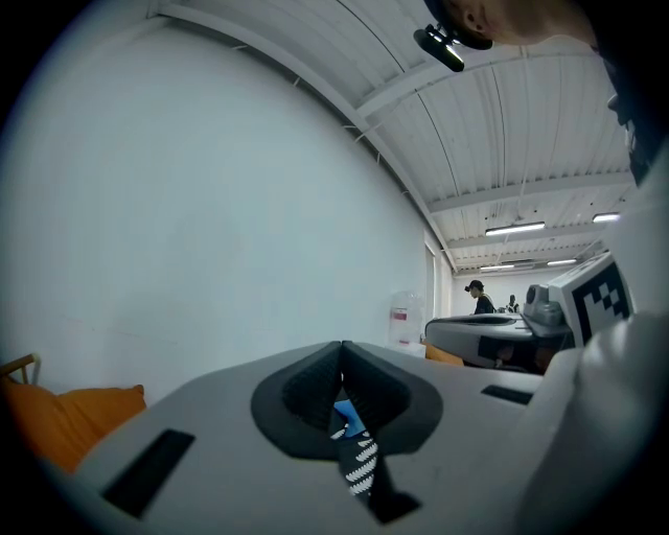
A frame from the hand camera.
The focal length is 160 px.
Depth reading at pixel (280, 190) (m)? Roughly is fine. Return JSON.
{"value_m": 0.72}

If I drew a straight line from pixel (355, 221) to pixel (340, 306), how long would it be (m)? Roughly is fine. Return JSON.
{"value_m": 0.62}

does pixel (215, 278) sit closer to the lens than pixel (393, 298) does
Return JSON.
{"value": true}

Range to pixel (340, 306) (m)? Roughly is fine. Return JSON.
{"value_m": 0.95}

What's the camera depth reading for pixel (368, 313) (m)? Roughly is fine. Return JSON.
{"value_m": 1.15}

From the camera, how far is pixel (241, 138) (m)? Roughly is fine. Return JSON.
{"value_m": 0.57}

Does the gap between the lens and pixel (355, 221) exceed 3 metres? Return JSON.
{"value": false}

